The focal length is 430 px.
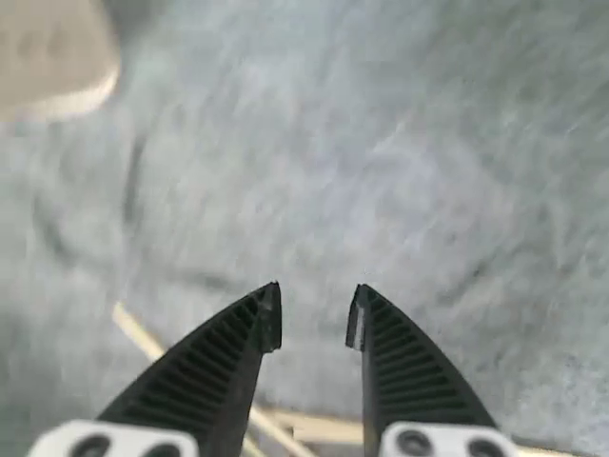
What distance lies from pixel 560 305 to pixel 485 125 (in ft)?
0.356

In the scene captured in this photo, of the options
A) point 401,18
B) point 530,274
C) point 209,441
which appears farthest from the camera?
point 530,274

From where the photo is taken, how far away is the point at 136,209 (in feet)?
0.711

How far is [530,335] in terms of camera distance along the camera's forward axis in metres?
0.236

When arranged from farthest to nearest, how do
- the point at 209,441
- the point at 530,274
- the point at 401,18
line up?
the point at 530,274, the point at 401,18, the point at 209,441

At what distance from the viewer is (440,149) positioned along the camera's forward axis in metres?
0.196

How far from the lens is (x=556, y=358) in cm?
24.3

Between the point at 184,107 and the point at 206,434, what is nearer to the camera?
the point at 206,434

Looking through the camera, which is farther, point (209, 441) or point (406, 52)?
point (406, 52)

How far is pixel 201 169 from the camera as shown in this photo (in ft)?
0.677

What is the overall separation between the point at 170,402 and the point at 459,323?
0.185 m

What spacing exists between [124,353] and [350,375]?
13.2 cm

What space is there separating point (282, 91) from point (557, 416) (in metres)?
0.250

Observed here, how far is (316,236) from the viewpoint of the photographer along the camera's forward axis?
21.5 cm

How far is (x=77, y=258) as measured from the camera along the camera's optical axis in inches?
9.07

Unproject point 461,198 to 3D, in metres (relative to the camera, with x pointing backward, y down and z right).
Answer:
(-0.204, -0.012, 0.076)

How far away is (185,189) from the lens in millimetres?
211

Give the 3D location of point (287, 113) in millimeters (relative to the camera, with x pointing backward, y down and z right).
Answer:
(-193, -49, -5)

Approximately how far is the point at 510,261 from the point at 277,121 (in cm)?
13.4

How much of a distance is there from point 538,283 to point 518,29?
12.3 cm

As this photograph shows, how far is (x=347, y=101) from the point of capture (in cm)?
19.0

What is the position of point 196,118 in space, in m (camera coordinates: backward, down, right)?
(-0.196, -0.048, -0.047)

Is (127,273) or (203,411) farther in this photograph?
(127,273)
